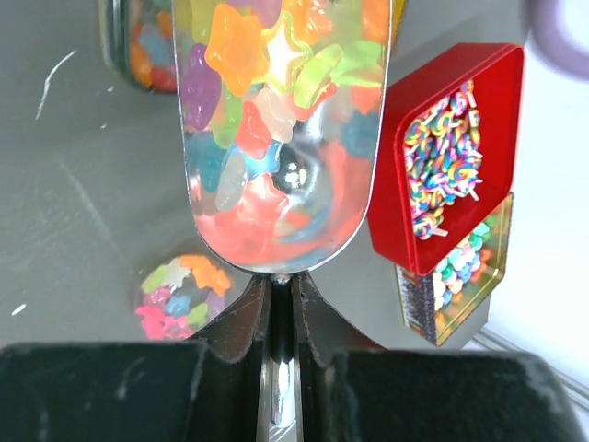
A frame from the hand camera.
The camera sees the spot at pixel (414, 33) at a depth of 0.33 m.
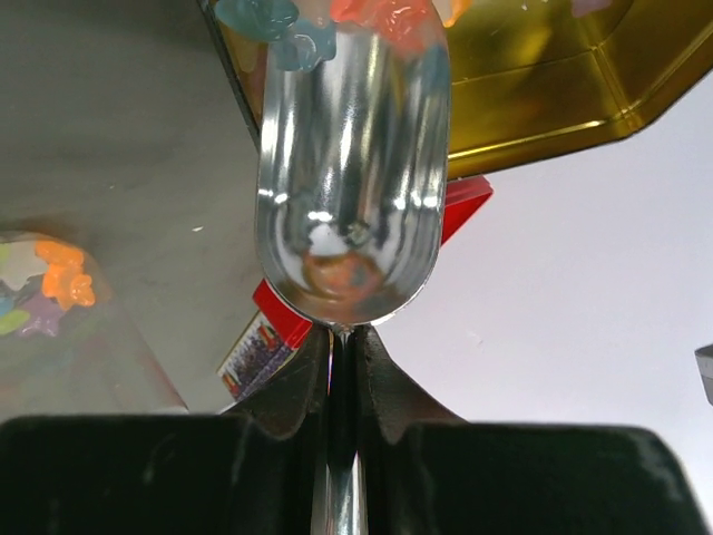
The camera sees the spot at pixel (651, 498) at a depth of 0.03 m.
